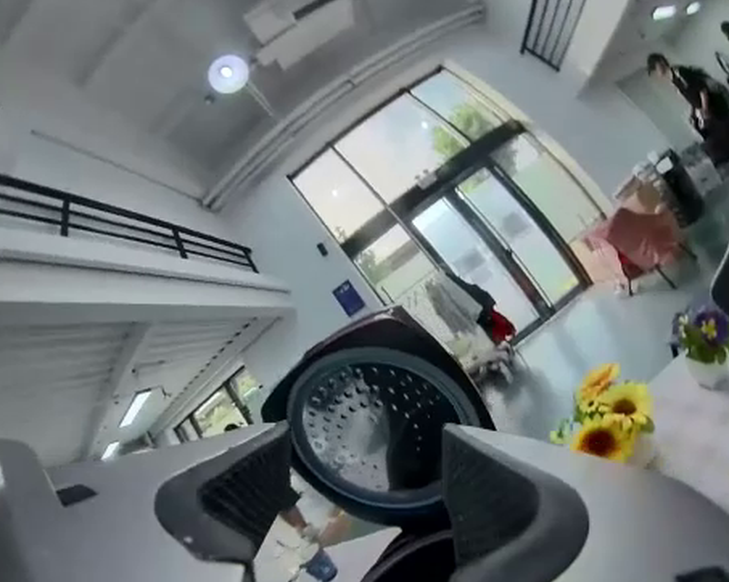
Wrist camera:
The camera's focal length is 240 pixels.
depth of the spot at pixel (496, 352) 250 centimeters
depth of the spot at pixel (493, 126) 322 centimeters
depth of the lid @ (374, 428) 27 centimeters
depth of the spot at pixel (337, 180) 373 centimeters
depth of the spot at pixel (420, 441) 25 centimeters
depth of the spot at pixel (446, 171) 331 centimeters
